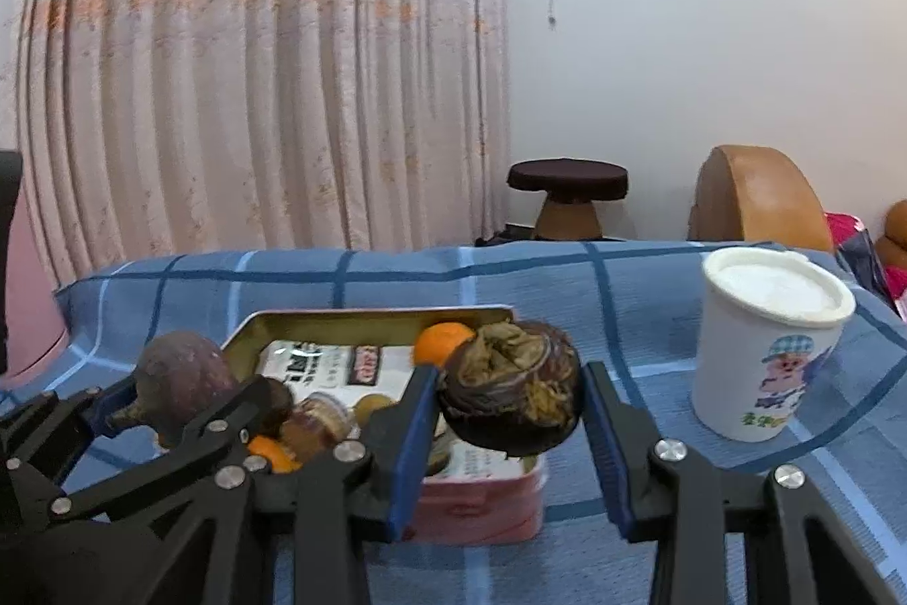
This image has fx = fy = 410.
Q: If the camera panned right, would the white cup's distance from the centre of the view grow? Answer in JSON.
A: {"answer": "no"}
Q: From the camera's view, which of left or right makes the statement 'the wrinkled dark fruit near (509, 393) lies to the ___ of the white cup' untrue? Answer in JSON.
A: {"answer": "right"}
Q: Advising a photographer using on-camera flash on two matching objects: which risks being overexposed, the wrinkled dark fruit near (509, 393) or the white cup? Answer in JSON.
A: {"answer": "the wrinkled dark fruit"}
